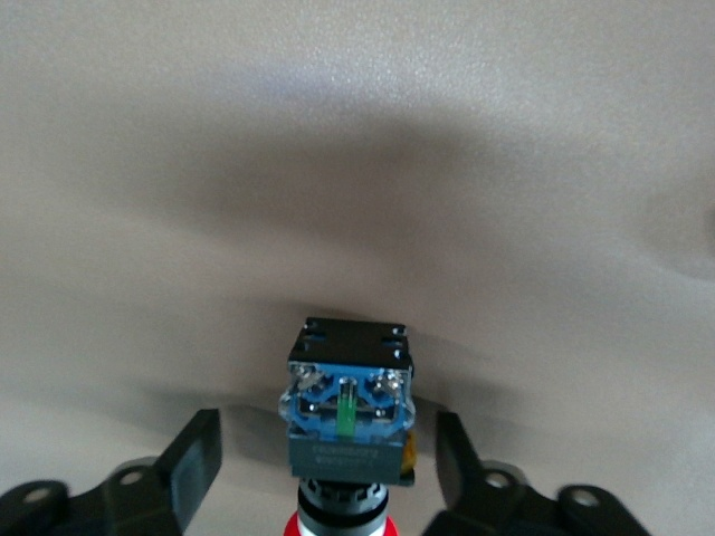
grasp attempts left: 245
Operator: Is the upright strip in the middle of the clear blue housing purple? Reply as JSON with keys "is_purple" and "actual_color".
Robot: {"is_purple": false, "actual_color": "green"}
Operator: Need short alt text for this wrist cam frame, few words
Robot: Push-button switch between black gripper fingers
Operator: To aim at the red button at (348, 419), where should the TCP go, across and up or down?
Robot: 0.3 inches to the right, 0.9 inches up.
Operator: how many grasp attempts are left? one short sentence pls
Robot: There are 245 grasp attempts left.
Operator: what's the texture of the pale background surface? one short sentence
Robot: It has a fine, grainy speckle with a slight sheen.
